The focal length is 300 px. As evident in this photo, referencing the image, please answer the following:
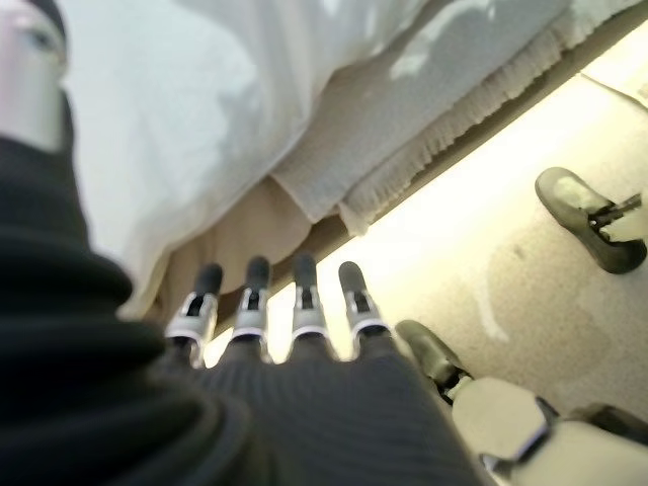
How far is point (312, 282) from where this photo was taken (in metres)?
0.130

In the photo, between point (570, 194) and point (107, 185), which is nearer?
point (107, 185)

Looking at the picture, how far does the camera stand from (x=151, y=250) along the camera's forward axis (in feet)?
0.825

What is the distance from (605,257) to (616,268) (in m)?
0.021

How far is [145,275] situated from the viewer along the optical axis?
25.6cm

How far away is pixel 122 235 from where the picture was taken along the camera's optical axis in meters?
0.246

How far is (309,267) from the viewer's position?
0.140 m

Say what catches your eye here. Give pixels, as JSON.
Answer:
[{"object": "cover", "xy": [193, 112]}]

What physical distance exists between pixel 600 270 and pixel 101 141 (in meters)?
0.655

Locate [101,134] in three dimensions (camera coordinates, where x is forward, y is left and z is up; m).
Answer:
(0.253, 0.163, 0.091)

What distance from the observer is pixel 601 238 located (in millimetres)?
435

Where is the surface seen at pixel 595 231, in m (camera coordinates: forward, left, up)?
(0.438, -0.441, 0.017)

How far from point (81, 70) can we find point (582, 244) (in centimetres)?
67.2

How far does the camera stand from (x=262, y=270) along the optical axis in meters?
0.144

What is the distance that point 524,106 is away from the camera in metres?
0.326

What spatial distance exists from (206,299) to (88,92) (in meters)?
0.249
